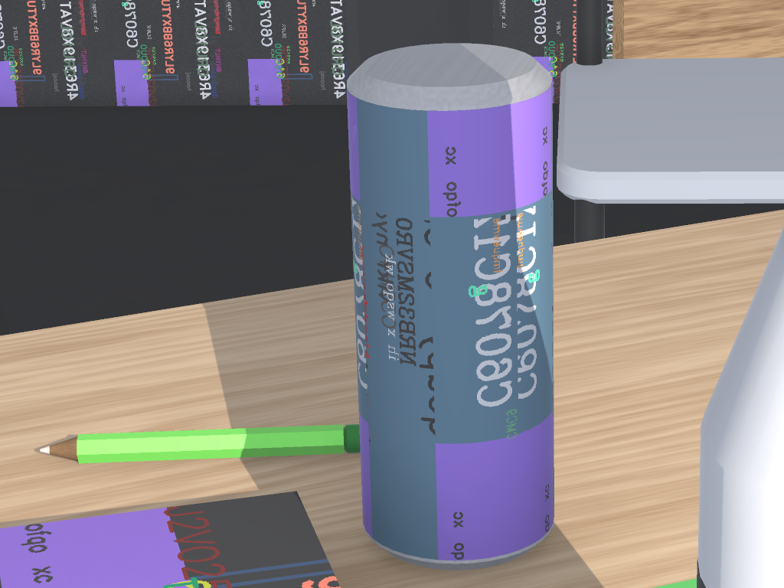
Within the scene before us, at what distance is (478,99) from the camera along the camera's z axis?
547 millimetres

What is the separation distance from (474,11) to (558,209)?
0.629 meters

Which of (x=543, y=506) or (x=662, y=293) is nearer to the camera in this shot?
(x=543, y=506)

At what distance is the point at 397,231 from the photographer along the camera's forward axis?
56.1 centimetres

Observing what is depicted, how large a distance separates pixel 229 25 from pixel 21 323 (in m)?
1.103

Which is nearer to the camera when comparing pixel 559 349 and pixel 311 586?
pixel 311 586

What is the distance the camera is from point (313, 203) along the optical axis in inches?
134.66

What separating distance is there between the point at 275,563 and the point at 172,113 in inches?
134.22

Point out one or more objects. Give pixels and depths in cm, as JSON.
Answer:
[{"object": "pencil", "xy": [209, 444], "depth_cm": 66.2}]

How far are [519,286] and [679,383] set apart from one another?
158 millimetres

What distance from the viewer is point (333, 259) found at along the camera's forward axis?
3173 millimetres

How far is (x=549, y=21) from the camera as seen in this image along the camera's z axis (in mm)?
3868

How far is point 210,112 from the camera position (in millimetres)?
3927

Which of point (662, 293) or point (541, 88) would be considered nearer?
point (541, 88)

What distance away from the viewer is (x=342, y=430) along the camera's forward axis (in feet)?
2.176

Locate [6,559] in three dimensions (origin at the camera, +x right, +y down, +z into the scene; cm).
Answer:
(-9.9, 6.8, 56.9)

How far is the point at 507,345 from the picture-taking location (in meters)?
0.571

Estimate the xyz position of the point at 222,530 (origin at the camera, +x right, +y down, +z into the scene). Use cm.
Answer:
(-4.5, 6.2, 58.1)
